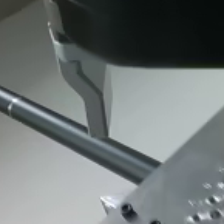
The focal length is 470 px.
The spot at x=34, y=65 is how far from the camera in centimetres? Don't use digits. Two hundred fourteen centimetres.
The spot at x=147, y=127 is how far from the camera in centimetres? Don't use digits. One hundred fifty-eight centimetres.
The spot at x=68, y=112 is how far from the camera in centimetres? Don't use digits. One hundred seventy-eight centimetres.
